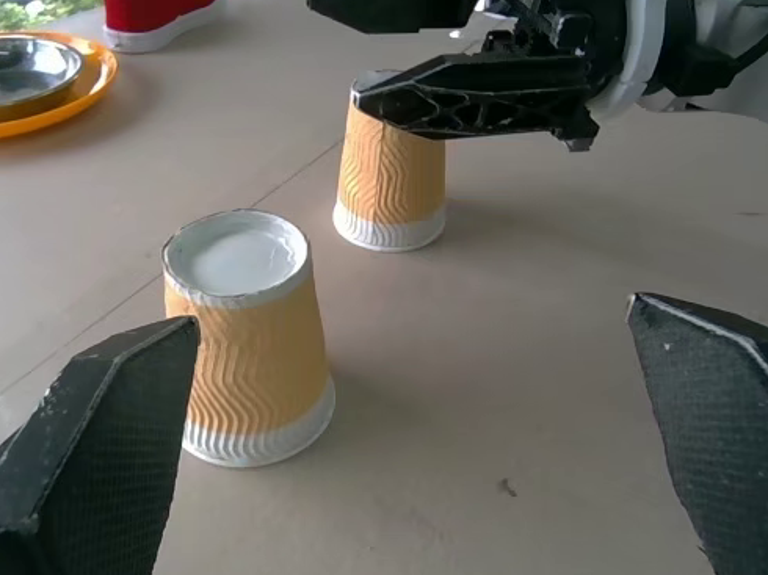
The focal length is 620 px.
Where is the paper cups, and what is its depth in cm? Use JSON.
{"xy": [246, 343], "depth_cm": 22.2}
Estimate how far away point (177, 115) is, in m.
0.49
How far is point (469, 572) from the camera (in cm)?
21.9
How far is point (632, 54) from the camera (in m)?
0.22
